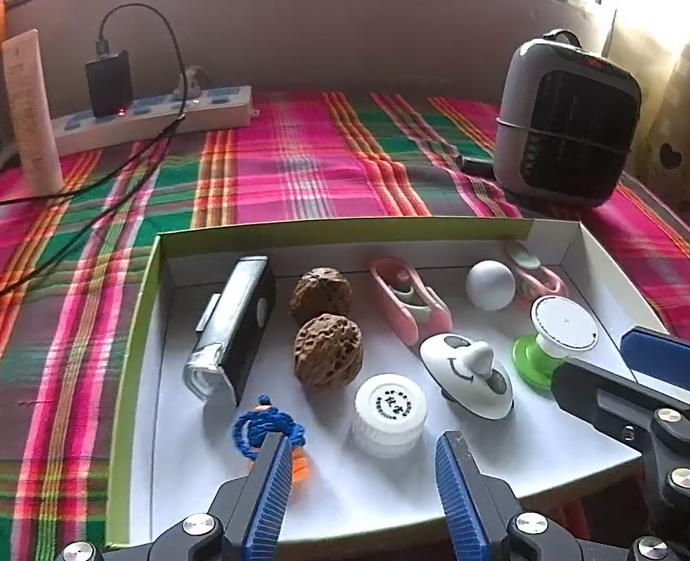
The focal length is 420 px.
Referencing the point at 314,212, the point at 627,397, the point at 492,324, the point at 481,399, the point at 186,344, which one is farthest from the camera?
the point at 314,212

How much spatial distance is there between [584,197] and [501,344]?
195mm

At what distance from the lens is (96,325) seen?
191mm

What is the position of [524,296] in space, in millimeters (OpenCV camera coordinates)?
(98, 7, 215)

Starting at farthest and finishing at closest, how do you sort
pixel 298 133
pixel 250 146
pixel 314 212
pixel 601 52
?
pixel 601 52, pixel 298 133, pixel 250 146, pixel 314 212

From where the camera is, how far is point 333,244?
0.702ft

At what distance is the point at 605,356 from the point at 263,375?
178mm

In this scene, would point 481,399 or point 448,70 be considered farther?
point 448,70

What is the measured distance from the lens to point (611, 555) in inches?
2.31

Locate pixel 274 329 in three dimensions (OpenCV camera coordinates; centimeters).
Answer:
(-3.3, 2.3, 19.4)

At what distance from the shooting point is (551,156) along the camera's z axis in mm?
287

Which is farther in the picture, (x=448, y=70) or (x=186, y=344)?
(x=448, y=70)

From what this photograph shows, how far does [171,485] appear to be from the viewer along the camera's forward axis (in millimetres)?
132

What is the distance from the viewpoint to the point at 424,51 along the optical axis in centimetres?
53.9

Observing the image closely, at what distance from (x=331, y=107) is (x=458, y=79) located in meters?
0.244

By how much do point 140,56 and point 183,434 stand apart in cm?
51.8

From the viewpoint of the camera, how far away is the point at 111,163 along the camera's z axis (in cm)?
33.9

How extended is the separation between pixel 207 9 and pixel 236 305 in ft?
1.565

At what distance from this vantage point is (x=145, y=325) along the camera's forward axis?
0.527 ft

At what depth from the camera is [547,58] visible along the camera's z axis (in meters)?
0.248

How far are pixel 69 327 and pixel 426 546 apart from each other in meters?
0.201

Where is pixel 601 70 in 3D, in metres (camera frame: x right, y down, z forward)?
(0.188, -0.166, 0.246)

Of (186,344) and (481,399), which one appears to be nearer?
(481,399)
